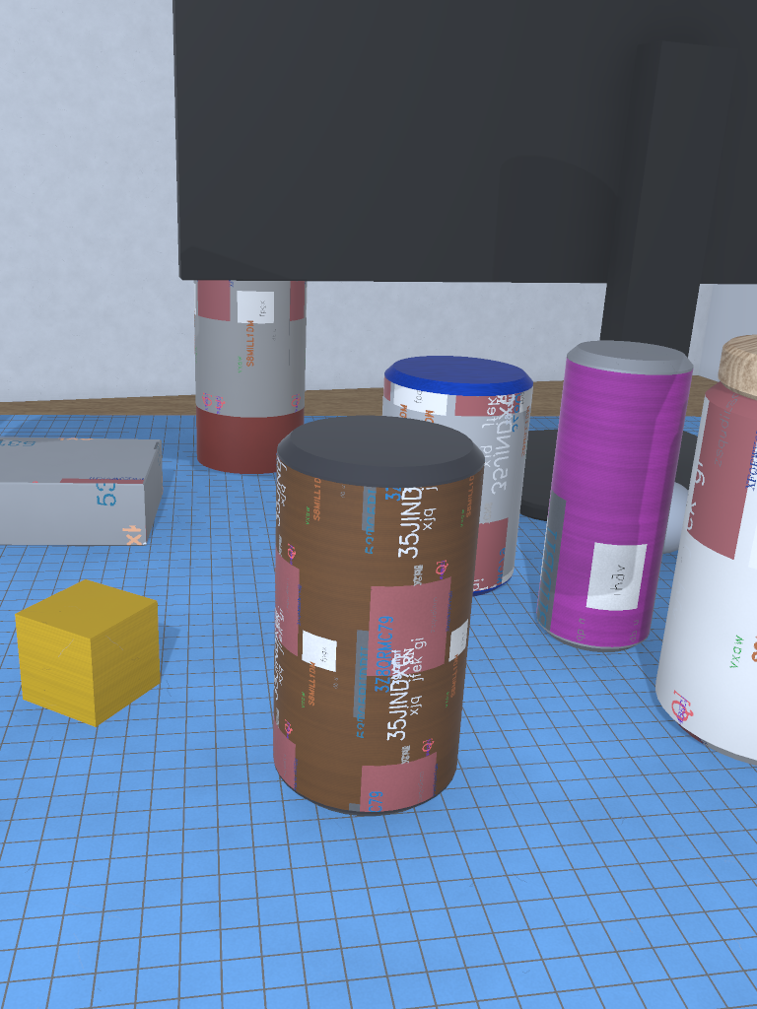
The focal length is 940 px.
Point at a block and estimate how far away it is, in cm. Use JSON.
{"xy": [88, 650], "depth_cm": 34.2}
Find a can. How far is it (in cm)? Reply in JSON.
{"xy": [373, 609], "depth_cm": 28.1}
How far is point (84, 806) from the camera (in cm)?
31.0
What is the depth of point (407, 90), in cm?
54.0
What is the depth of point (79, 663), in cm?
34.6
